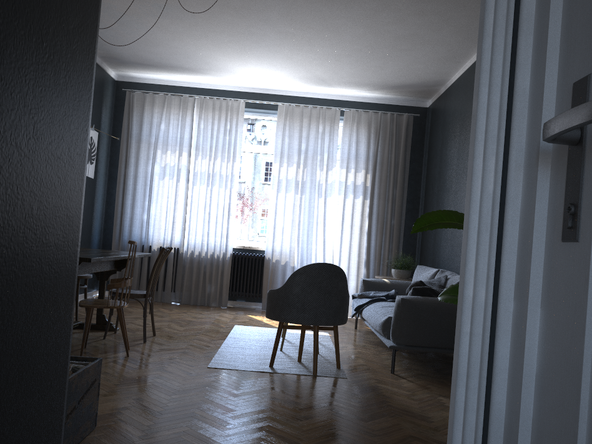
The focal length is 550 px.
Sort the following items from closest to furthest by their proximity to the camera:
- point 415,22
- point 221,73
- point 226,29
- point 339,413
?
point 339,413
point 415,22
point 226,29
point 221,73

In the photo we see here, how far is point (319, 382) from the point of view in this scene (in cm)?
374

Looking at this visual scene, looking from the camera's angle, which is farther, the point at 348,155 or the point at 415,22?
the point at 348,155

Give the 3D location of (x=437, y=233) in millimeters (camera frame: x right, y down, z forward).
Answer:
(1691, 142, 6597)

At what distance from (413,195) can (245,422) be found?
17.5 ft

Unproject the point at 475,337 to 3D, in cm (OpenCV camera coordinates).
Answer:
(28, 18, 84)

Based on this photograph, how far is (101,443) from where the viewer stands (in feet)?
7.85

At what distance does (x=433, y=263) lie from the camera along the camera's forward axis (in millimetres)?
6653

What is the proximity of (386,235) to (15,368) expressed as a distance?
615cm

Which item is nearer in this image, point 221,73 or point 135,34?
point 135,34

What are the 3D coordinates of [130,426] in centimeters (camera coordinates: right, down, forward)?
(-79, 97, 263)

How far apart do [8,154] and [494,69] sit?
4.01 ft

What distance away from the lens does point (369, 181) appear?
7404 millimetres

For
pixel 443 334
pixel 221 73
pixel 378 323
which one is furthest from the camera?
pixel 221 73

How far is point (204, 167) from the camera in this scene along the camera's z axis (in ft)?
24.3

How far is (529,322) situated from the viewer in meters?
0.76

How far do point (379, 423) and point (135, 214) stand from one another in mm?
5294

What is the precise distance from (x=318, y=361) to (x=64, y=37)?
3254mm

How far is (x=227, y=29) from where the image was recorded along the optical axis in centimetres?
556

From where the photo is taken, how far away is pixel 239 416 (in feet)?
9.47

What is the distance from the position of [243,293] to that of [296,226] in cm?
114

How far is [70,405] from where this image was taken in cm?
223

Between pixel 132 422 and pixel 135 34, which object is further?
pixel 135 34
